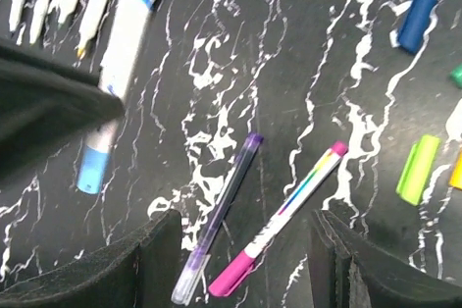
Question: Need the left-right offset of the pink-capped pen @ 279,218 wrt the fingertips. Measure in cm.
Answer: Right: 2 centimeters.

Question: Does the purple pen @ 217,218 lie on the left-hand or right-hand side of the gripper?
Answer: Left.

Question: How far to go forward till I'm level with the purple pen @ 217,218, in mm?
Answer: 72 millimeters.

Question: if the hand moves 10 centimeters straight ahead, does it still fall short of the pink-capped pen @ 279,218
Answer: No.

